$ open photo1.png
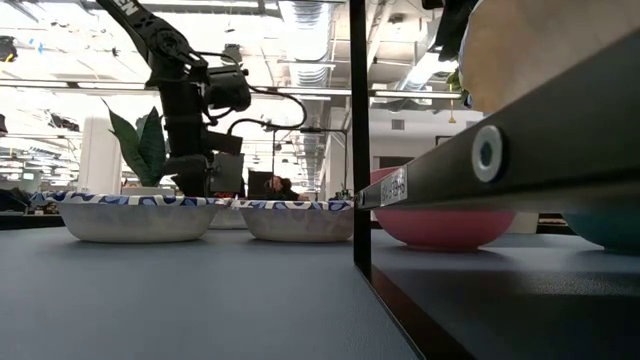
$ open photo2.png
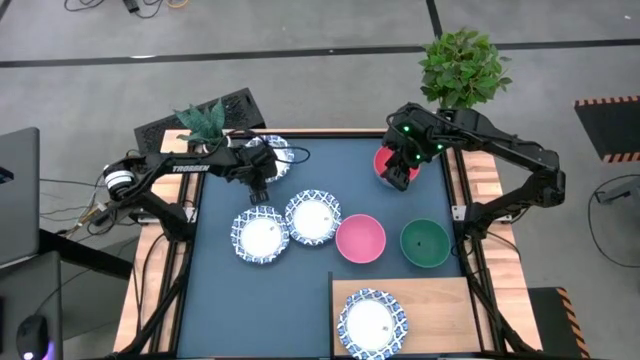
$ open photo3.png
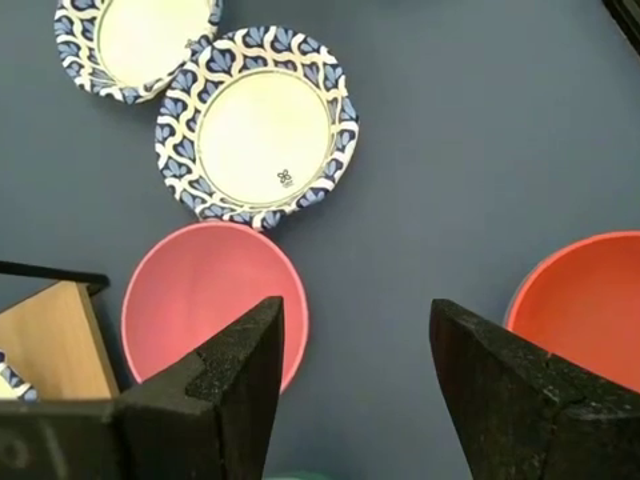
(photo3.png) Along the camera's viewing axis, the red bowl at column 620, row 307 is 30.5 centimetres out.
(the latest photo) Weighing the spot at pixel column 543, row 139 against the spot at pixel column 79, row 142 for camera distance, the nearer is the spot at pixel column 543, row 139.
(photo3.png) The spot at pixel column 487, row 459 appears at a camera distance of 7.5 centimetres.
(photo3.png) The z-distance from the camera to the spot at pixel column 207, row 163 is 42.8 centimetres.
